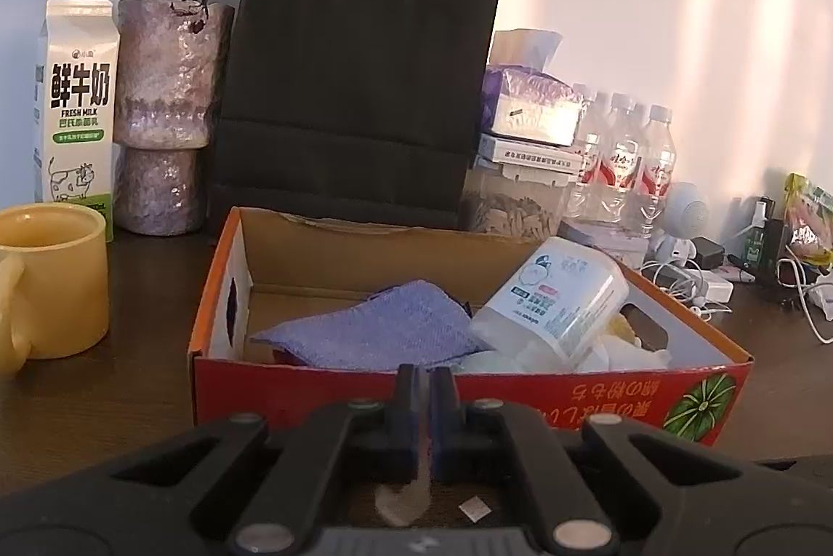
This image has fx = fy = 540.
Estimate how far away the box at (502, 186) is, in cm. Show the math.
Real span: about 11.8 cm
Opposite edges: (465, 180), (568, 199)
Apparent span = sqrt((568 - 465)^2 + (199 - 180)^2) = 105 px
Depth = focal length * real span / apparent span = 540 * 11.8 / 105 = 60.7 cm
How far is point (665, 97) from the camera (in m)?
0.713
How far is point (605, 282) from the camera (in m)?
0.301
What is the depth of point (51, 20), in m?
0.374
